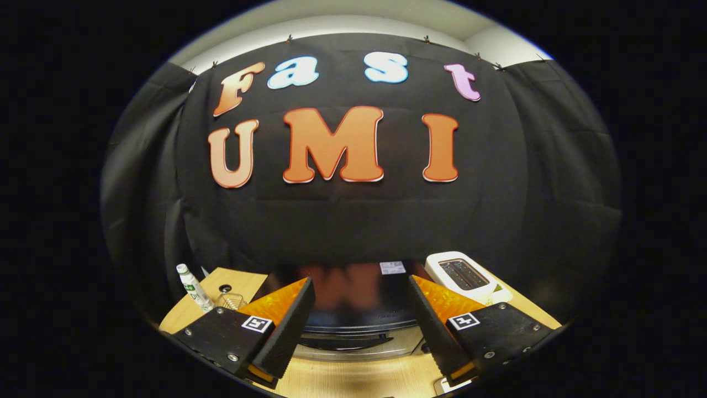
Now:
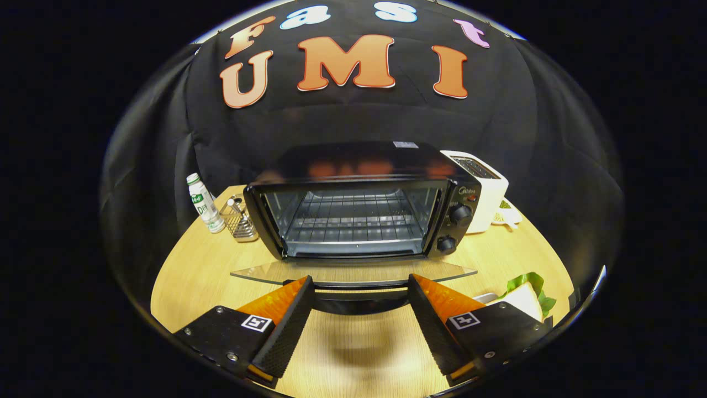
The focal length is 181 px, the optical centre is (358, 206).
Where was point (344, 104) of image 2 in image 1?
[331, 201]
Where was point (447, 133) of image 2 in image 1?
[435, 224]
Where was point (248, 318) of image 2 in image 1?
on the gripper
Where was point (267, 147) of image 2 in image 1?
[254, 236]
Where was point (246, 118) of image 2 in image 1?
[234, 200]
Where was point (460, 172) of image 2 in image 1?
hidden
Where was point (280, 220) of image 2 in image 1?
hidden
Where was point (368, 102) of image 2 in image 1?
[355, 198]
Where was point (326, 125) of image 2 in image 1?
[312, 222]
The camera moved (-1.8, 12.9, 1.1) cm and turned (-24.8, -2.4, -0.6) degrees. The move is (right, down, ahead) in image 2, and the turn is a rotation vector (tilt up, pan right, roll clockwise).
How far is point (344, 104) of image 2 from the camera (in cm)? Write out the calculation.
Same point in image 1: (331, 201)
Lens distortion: too large to triangulate
Depth ≈ 54.3 cm
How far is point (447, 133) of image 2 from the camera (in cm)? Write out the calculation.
Same point in image 1: (435, 224)
Lens distortion: too large to triangulate
Depth ≈ 59.7 cm
